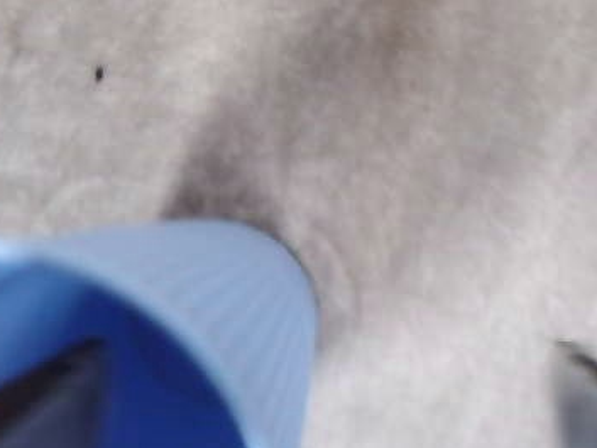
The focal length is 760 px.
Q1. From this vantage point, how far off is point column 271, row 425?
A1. Roughly 10 centimetres.

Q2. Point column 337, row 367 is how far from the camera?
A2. Around 22 centimetres.

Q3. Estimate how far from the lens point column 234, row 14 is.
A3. That's 21 centimetres.

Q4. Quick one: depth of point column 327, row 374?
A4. Depth: 22 centimetres.

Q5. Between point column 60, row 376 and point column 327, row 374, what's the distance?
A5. Around 13 centimetres, point to point.

